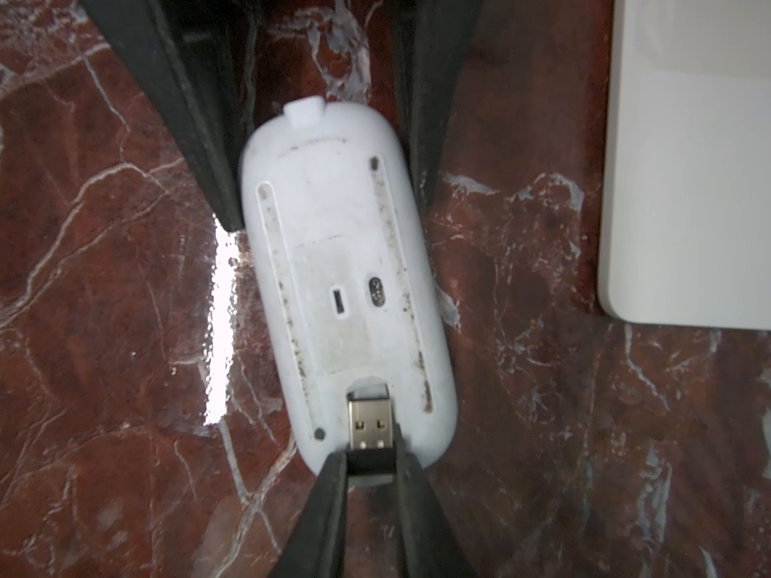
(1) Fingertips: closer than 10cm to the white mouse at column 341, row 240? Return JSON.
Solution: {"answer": true}
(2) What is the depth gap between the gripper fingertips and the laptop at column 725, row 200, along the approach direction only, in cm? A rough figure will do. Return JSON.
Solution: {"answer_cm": 6}
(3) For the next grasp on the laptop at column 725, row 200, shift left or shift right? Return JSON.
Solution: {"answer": "right"}
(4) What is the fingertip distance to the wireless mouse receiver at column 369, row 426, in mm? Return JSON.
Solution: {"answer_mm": 14}
